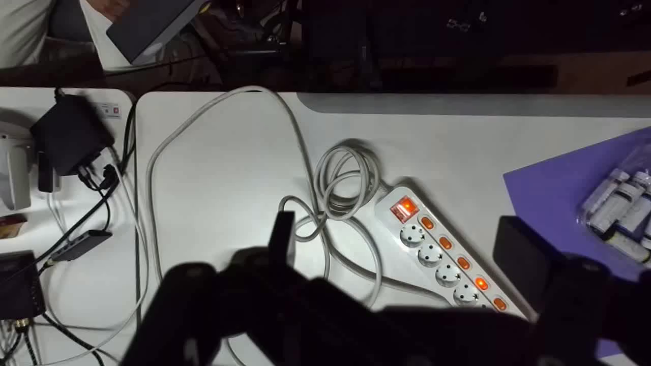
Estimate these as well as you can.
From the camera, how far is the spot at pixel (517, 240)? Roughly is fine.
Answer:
about 0.14 m
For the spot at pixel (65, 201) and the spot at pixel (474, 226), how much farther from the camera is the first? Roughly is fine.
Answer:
about 0.13 m
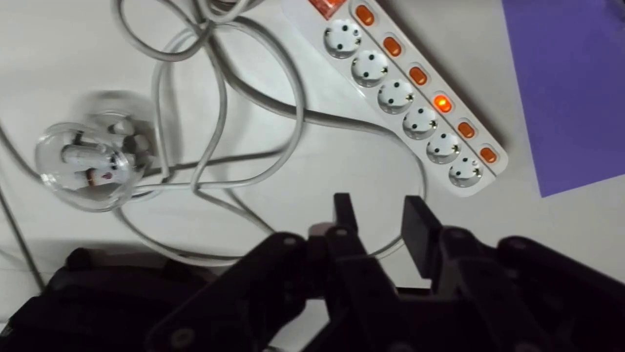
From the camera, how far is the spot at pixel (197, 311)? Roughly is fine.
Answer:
about 0.09 m
